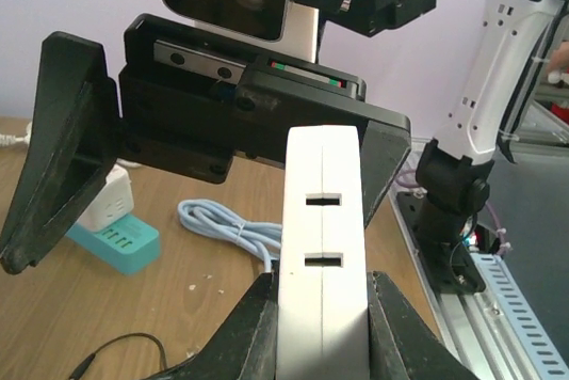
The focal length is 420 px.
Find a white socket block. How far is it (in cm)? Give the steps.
Pixel: (112, 203)
Edge pixels: (93, 232), (128, 179)
Size in pixels = √((128 − 93)² + (232 − 179)²) = 64 px
Physical size ≈ 6.8 cm
Distance = focal length × physical size ÷ size in pixels = 420 × 6.8 ÷ 64 = 44.6 cm
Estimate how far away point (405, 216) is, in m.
0.62
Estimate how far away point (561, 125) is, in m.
1.09
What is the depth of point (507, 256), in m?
0.58
